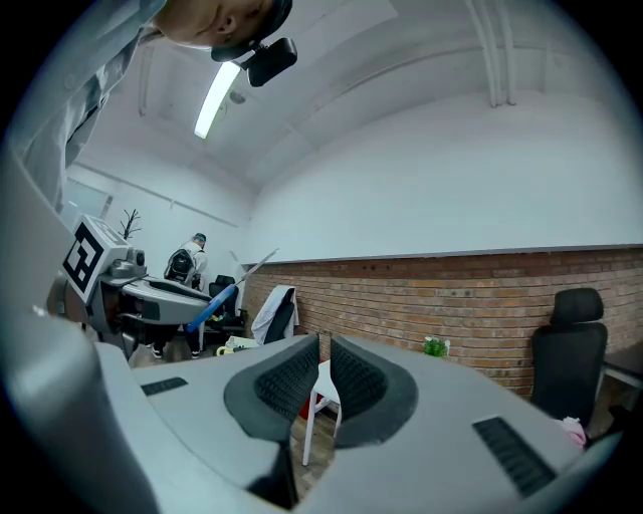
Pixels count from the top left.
Q: Is the point at (284, 129) or is the point at (218, 272) the farther one from the camera?
A: It's the point at (218, 272).
Q: The point at (279, 224) or the point at (219, 263): which one is farther away from the camera?
A: My answer is the point at (219, 263).
Q: camera distance: the point at (306, 120) less than the point at (348, 310)? Yes or no?
A: No
Q: What distance separates the point at (367, 133) from the camera?
A: Approximately 1.52 metres.
